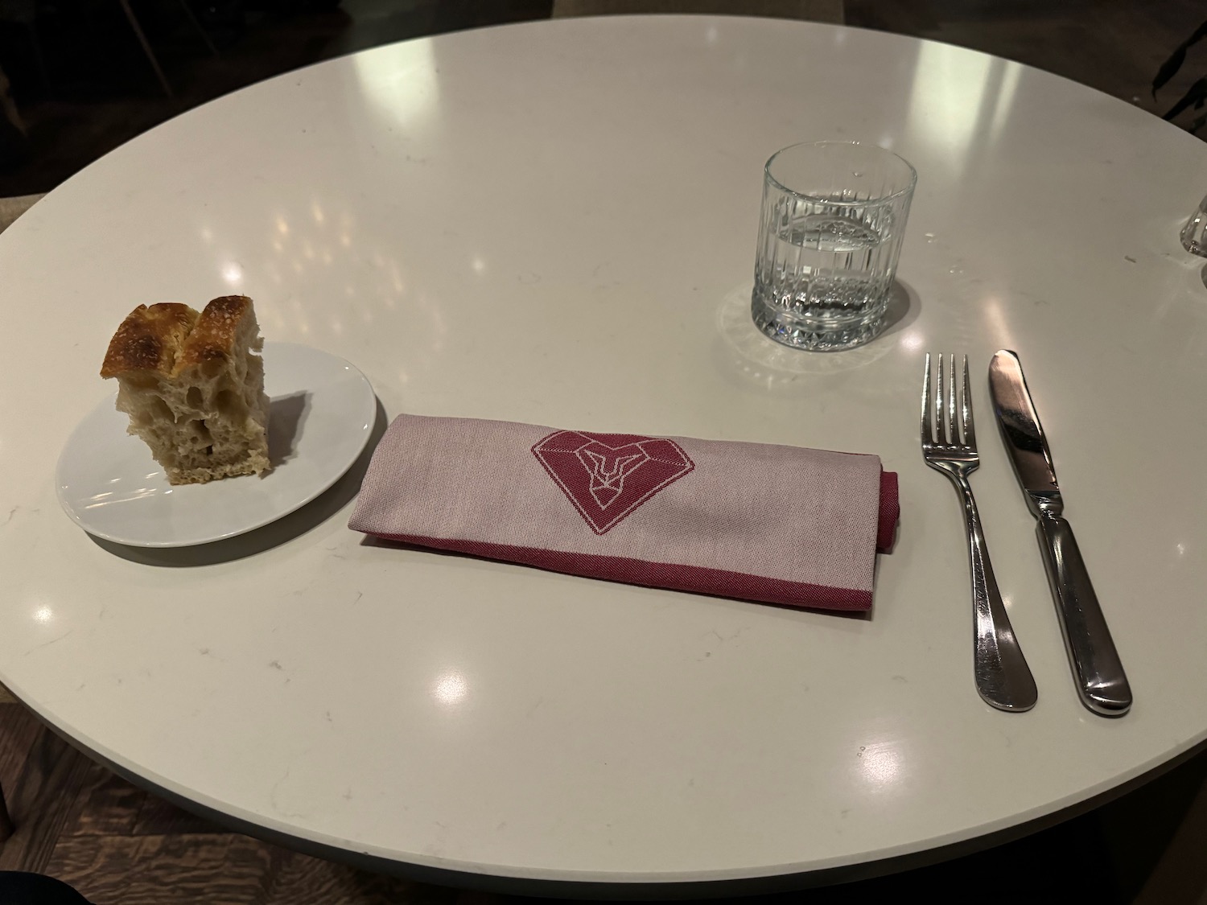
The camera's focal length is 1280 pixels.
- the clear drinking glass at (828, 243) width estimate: 69mm.
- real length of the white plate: 143mm.
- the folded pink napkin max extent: 217mm.
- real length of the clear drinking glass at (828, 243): 104mm.
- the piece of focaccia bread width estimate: 63mm.
